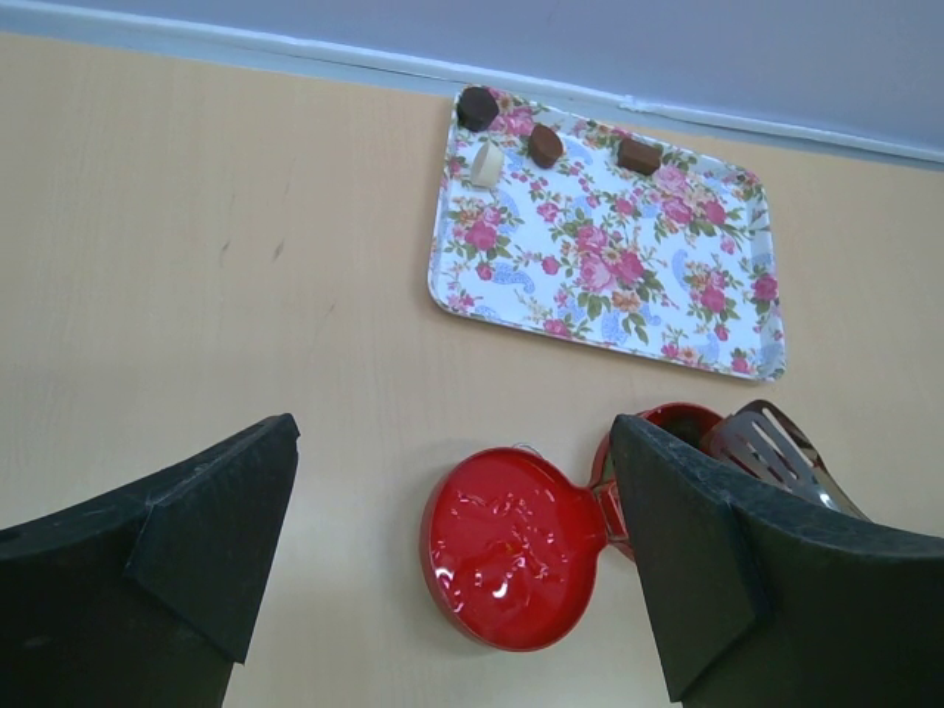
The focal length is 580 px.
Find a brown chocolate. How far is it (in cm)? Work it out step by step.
Pixel: (546, 148)
Endpoints: (531, 133), (557, 159)
Size in the image = sqrt((557 - 531)**2 + (159 - 133)**2) = 37 px
Actual size ~ 3.0 cm
Depth = focal length * actual size / size in the image = 580 * 3.0 / 37 = 47.0 cm
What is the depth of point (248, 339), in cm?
35.8
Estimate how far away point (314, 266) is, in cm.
38.7
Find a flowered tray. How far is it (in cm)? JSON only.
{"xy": [592, 251], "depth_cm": 45.6}
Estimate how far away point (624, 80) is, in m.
0.525
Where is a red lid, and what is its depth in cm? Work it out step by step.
Pixel: (512, 539)
Endpoints: (459, 625), (561, 473)
Size in the image = sqrt((561 - 459)**2 + (625 - 473)**2) = 183 px
Actual size ~ 10.8 cm
Depth = focal length * actual size / size in the image = 580 * 10.8 / 183 = 34.2 cm
